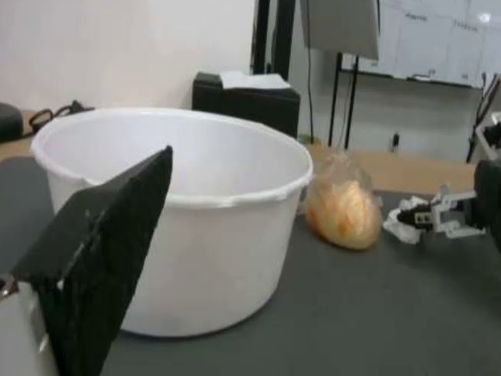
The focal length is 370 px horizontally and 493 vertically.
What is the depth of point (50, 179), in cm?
25.2
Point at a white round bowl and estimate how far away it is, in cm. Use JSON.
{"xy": [180, 212], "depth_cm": 23.1}
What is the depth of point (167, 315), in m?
0.26
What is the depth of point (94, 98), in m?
0.75
